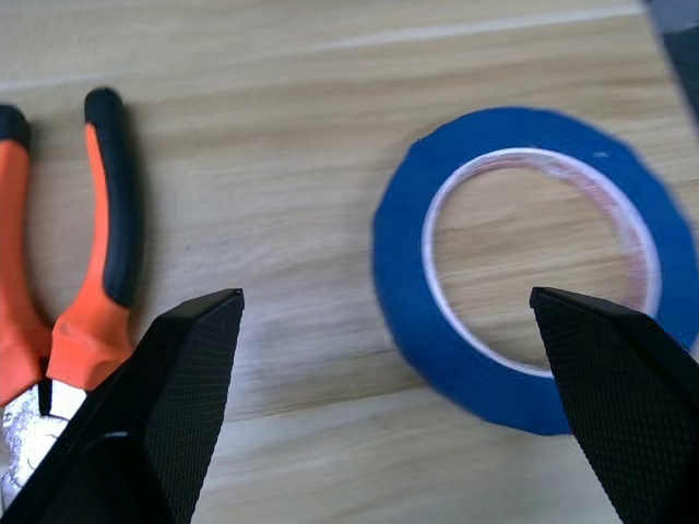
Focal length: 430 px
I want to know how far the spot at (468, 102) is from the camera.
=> approx. 0.189 m
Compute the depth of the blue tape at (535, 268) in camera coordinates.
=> approx. 0.167 m
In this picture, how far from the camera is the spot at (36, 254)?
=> approx. 0.155 m
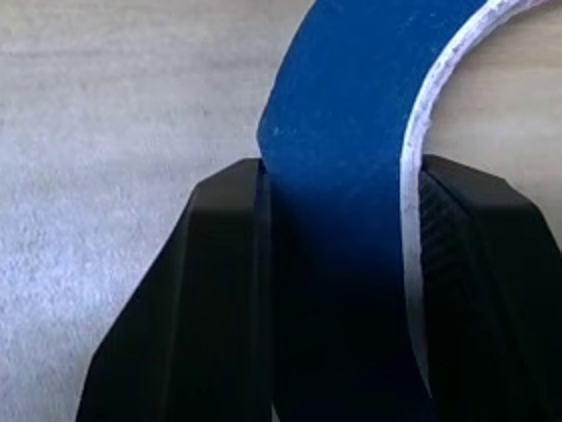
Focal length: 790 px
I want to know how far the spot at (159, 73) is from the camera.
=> approx. 0.112 m
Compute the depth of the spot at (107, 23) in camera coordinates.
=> approx. 0.112 m
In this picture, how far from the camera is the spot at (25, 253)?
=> approx. 0.108 m
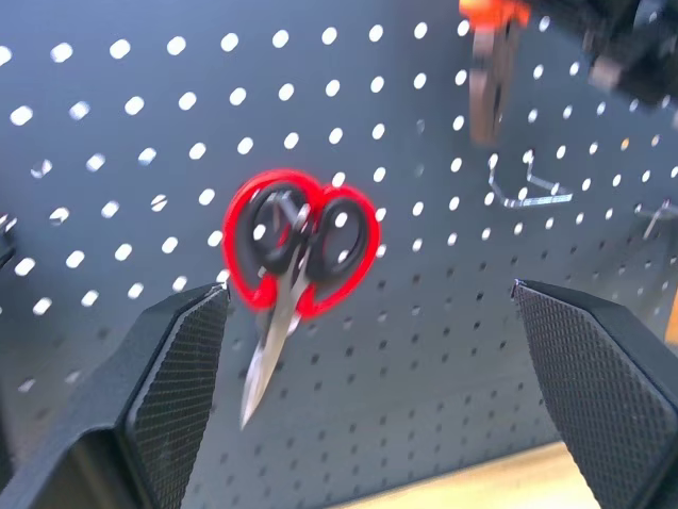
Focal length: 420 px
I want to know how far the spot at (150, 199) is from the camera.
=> approx. 0.215 m
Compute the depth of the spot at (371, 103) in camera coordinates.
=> approx. 0.223 m
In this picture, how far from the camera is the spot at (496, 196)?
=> approx. 0.253 m
